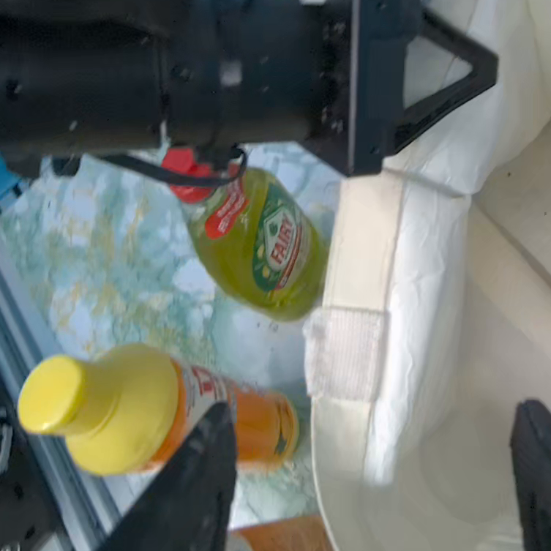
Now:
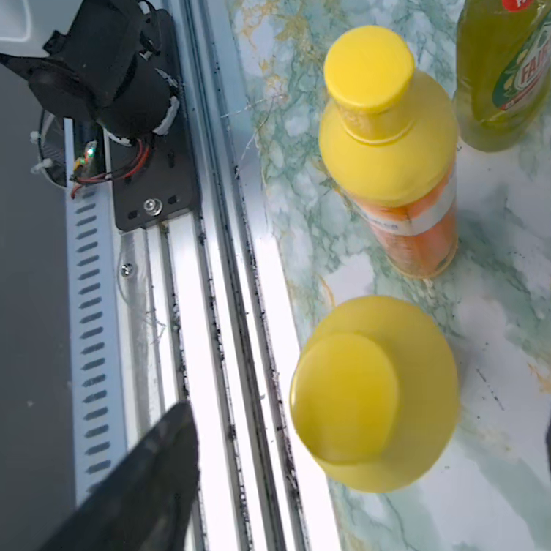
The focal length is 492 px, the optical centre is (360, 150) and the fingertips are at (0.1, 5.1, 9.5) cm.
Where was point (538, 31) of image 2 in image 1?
[263, 228]
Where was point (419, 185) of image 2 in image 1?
[151, 438]
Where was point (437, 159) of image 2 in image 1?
[156, 410]
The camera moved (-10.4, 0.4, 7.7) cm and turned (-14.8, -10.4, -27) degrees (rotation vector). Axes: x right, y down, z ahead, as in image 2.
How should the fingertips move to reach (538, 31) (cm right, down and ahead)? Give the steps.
In image 1: (263, 228)
Lens distortion: small
Corrected for the turn = (263, 228) rotated by (14.8, 10.4, 27) degrees = (356, 73)
Parallax in x = 356 - 538 = -182 px
Pixels from centre = 356 - 360 = -4 px
Depth = (focal length · move right - pixels from centre · move ahead) / parallax = (492 · (-10.4) - (-4) · 7.7) / (-182) = (-5116.8 - (-30.8)) / (-182) = -5086 / (-182) = 27.9 cm
Right of the camera ≈ 10.1 cm
Down from the camera ≈ -6.3 cm
From the fingertips = (right, down, depth) - fingertips = (10.1, -6.3, 27.9) - (0.1, 5.1, 9.5) = (10.0, -11.4, 18.4) cm
If I closed now, would that point be between the fingertips? no
